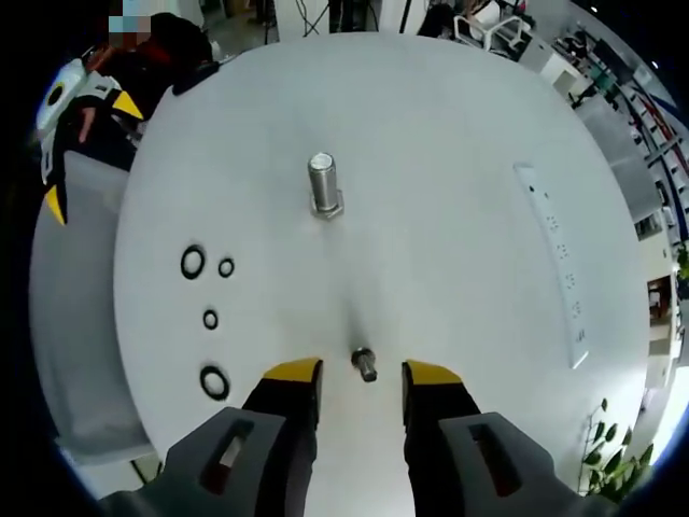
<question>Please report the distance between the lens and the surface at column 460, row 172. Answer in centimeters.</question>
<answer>~22cm</answer>
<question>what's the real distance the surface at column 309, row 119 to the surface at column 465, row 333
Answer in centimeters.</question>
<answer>~29cm</answer>
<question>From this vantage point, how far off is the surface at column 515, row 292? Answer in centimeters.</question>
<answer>~19cm</answer>
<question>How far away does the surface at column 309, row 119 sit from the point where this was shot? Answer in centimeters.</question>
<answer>~23cm</answer>
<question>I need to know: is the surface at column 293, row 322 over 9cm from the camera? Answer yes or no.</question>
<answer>yes</answer>
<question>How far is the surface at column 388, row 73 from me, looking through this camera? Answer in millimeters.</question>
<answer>~268mm</answer>
